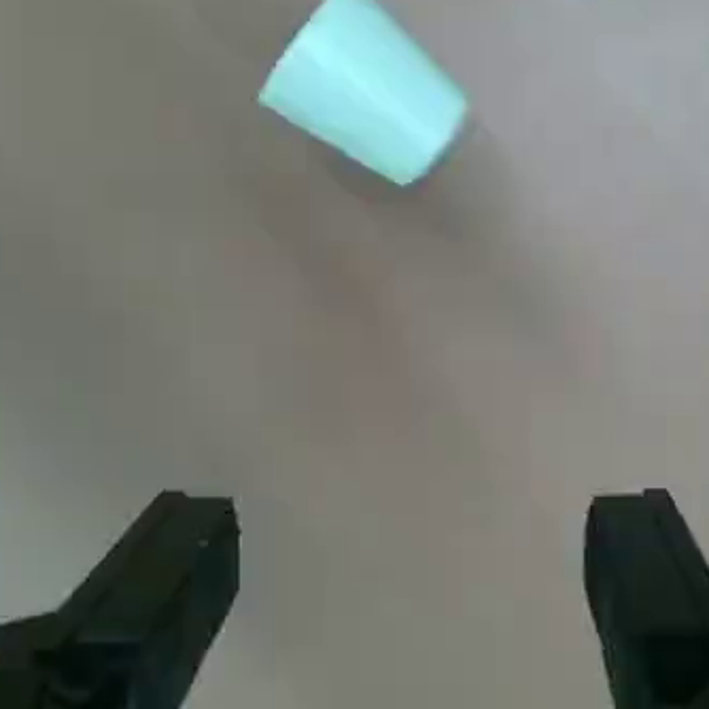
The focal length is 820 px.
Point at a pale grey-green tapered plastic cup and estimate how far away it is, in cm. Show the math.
Pixel: (357, 83)
Edges: (297, 33), (445, 151)
Span in pixels = sqrt((445 - 297)**2 + (151 - 33)**2) = 189 px
Actual span ~ 8.5 cm
Distance from the camera = focal length * actual span / span in pixels = 820 * 8.5 / 189 = 36.9 cm
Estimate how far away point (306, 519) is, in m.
0.49
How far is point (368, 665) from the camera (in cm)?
51.4
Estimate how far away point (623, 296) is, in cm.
45.4
